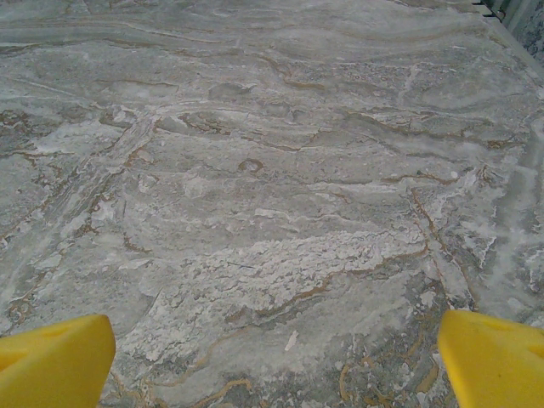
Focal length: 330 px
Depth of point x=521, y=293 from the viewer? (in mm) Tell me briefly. Looking through the camera, point x=521, y=293 is about 157 mm away.
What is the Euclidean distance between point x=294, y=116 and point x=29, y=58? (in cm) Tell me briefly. Point x=294, y=116 and point x=29, y=58 sit about 23.2 cm from each other.
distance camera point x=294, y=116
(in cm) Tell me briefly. From where the picture was taken, point x=294, y=116 is about 23.3 cm away.
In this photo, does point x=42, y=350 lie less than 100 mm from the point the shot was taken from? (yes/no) Yes.
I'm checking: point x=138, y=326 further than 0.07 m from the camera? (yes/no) Yes.
